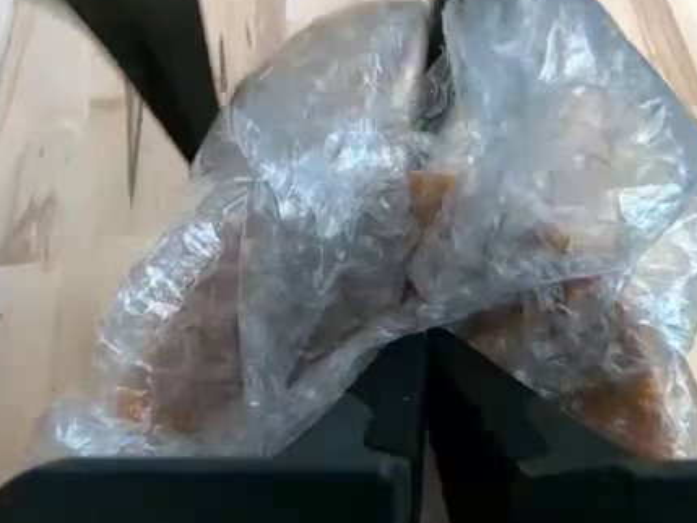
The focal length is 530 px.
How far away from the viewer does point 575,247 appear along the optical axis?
3.75 inches

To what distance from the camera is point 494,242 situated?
0.321 ft

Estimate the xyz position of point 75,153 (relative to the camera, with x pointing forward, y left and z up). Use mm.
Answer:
(228, 115, 46)

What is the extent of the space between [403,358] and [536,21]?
0.082m

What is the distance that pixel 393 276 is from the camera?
107mm

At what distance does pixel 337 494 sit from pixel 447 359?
0.055 m

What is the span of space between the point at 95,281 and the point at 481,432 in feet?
0.585

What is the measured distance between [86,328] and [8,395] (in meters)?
0.032

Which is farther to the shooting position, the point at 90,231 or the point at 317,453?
the point at 90,231

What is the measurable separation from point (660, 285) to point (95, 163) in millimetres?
214

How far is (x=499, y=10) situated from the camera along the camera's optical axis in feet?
0.381

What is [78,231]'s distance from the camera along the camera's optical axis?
0.213 meters

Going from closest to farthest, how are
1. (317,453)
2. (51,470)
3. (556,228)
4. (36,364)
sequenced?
1. (51,470)
2. (317,453)
3. (556,228)
4. (36,364)

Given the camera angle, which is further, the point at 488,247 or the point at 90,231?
the point at 90,231

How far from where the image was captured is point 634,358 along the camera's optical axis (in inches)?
3.63

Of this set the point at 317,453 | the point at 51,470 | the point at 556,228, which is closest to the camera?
the point at 51,470

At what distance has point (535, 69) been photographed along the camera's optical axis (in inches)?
4.39

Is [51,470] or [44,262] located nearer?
[51,470]

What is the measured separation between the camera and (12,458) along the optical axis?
0.590 ft

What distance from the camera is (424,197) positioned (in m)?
0.105

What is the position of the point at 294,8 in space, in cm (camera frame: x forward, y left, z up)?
(25.9, 2.6, 12.4)

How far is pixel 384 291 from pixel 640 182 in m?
0.055

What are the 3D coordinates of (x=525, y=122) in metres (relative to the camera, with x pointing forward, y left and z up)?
(0.107, -0.037, 0.029)
